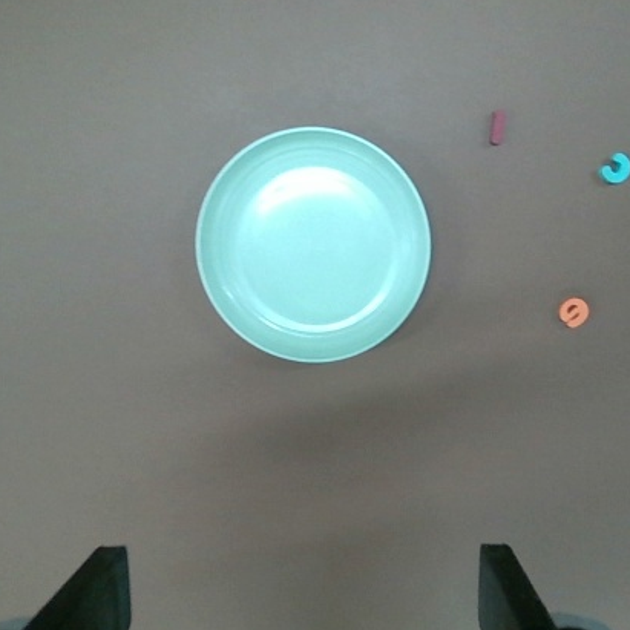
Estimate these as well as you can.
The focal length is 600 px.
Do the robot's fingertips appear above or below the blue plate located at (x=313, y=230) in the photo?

The robot's fingertips appear below the blue plate located at (x=313, y=230) in the photo.

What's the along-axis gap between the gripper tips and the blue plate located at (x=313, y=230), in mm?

Measured along the approach axis, the fingertips are short of the blue plate located at (x=313, y=230) by 363 millimetres.

